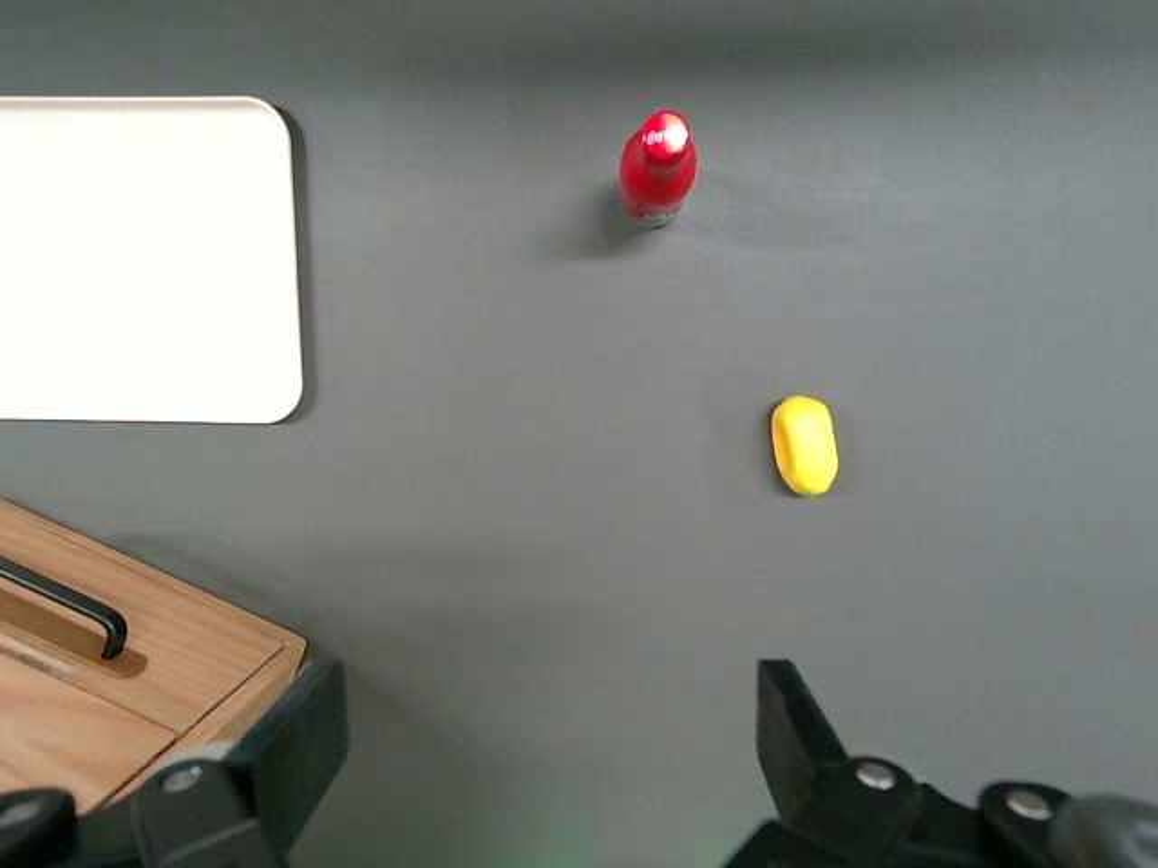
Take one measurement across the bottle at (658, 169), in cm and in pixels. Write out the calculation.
Physical size ≈ 4.8 cm
Edge pixels: (621, 169), (695, 169)
Apparent size = 695 - 621 = 74 px
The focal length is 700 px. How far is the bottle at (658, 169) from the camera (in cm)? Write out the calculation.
Depth = focal length * physical size / apparent size = 700 * 4.8 / 74 = 45.4 cm
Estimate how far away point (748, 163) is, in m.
0.56
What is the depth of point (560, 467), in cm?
59.8
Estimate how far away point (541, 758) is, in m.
0.64
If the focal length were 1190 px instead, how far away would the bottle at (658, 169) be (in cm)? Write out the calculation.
Depth = focal length * physical size / apparent size = 1190 * 4.8 / 74 = 77.2 cm
